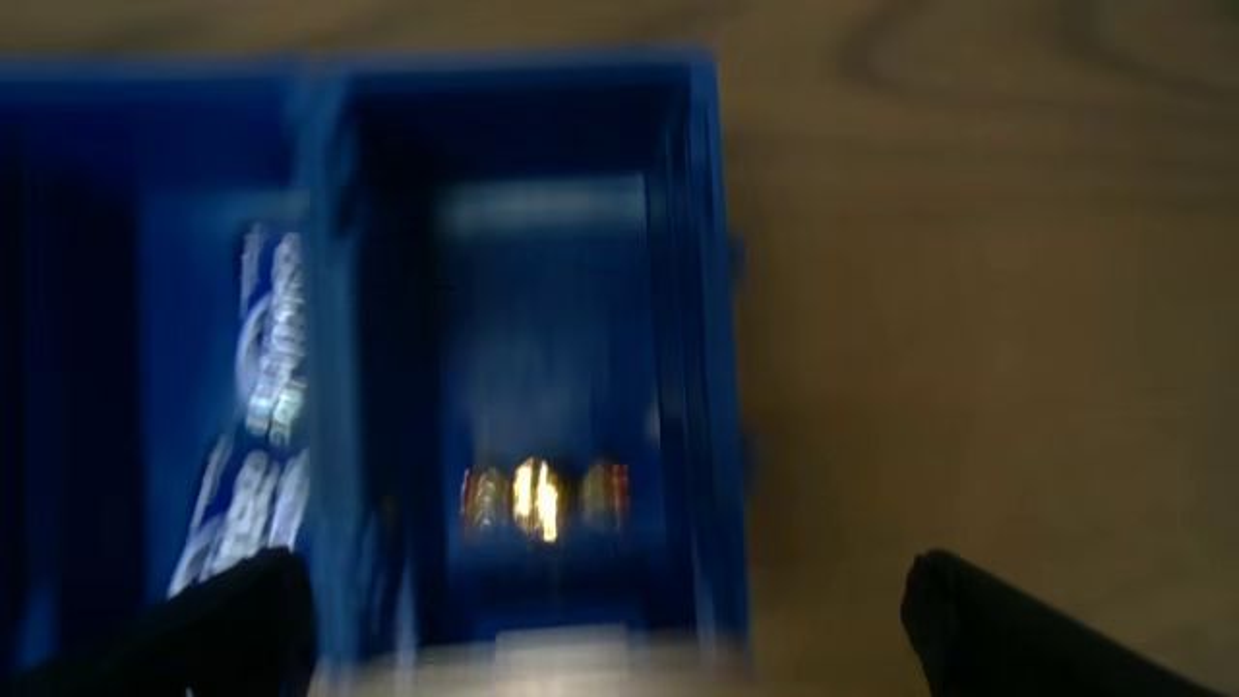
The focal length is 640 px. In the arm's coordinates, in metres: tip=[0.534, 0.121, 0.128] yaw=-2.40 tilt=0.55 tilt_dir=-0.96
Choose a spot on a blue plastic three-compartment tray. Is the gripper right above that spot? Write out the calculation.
Blue plastic three-compartment tray: at (707, 349)
Going straight down, the gripper lands at: (589, 456)
Offset right in the image ≈ 0.026 m
Offset up in the image ≈ 0.036 m
Image right, in the arm's axes = (cos(yaw), sin(yaw)) = (cos(-2.40), sin(-2.40)) = (-0.737, -0.675)
Image up, in the arm's axes = (-sin(yaw), cos(yaw)) = (0.675, -0.737)
Move = offset right * image right + offset up * image up = 0.026 * (-0.737, -0.675) + 0.036 * (0.675, -0.737) = (0.005, -0.044) m
New position = tip + move = (0.534, 0.121) + (0.005, -0.044) = (0.539, 0.077) m
Distance to move = sqrt(0.005^2 + (-0.044)^2) = 0.044 m
Lined up (within 0.02 m)? 0.044 >= 0.02, so no
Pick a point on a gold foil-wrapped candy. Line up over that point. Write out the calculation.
Gold foil-wrapped candy: at (544, 496)
Going straight down, the gripper lands at: (589, 456)
Offset right in the image ≈ -0.015 m
Offset up in the image ≈ -0.013 m
Image right, in the arm's axes = (cos(yaw), sin(yaw)) = (cos(-2.40), sin(-2.40)) = (-0.737, -0.675)
Image up, in the arm's axes = (-sin(yaw), cos(yaw)) = (0.675, -0.737)
Move = offset right * image right + offset up * image up = -0.015 * (-0.737, -0.675) + (-0.013) * (0.675, -0.737) = (0.002, 0.020) m
New position = tip + move = (0.534, 0.121) + (0.002, 0.020) = (0.536, 0.141) m
Distance to move = sqrt(0.002^2 + 0.020^2) = 0.02010 m
Lined up to begin with (within 0.02 m)? 0.02010 >= 0.02, so no
